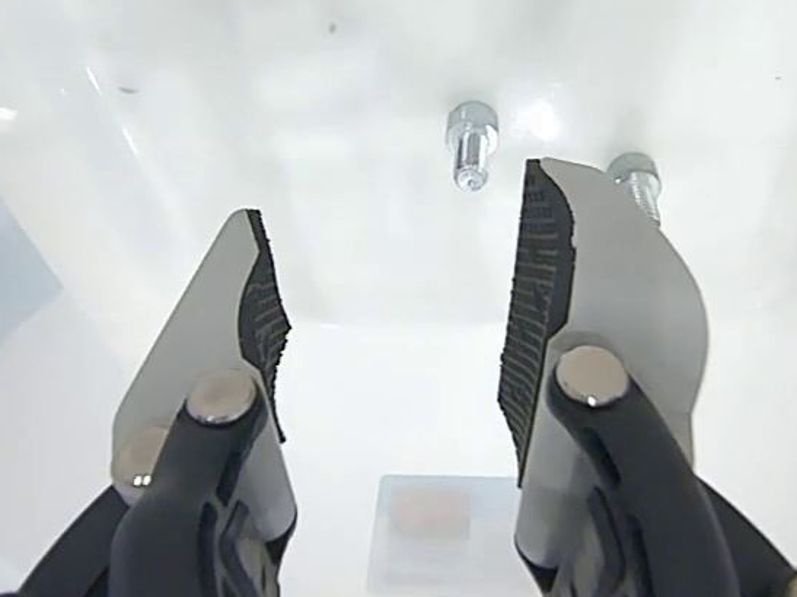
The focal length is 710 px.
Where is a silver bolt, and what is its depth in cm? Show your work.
Position in the image: (474, 121)
Opposite edges: (472, 101), (472, 191)
Apparent span = 191 − 101 = 90 px
True span ≈ 2.1 cm
Depth = focal length × true span ÷ apparent span = 710 × 2.1 ÷ 90 = 16.6 cm
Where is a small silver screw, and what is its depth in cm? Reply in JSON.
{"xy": [641, 169], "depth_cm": 17.0}
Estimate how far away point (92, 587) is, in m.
0.074
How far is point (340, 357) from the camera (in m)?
0.235
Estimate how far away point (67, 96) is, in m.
0.168
